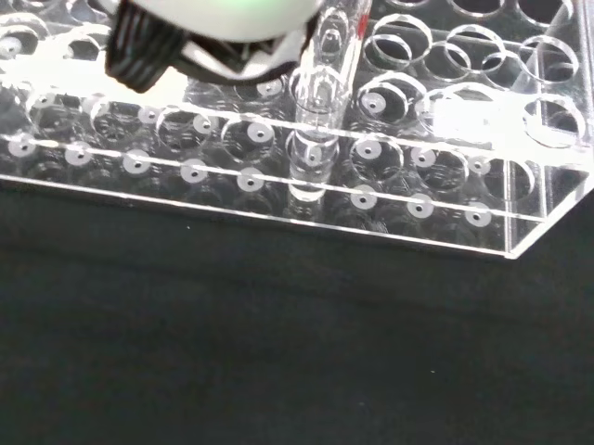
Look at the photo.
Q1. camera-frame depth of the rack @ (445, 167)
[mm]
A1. 224 millimeters from the camera.

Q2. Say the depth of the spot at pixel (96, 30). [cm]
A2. Approximately 20.2 centimeters.

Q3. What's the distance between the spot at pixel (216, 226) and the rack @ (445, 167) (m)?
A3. Best guess: 0.095 meters.

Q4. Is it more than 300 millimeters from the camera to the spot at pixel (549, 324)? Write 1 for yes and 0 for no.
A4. 0

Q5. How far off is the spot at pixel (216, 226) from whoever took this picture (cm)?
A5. Somewhere near 23.2 centimeters.

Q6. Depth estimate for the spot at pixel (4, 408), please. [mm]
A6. About 198 millimeters.

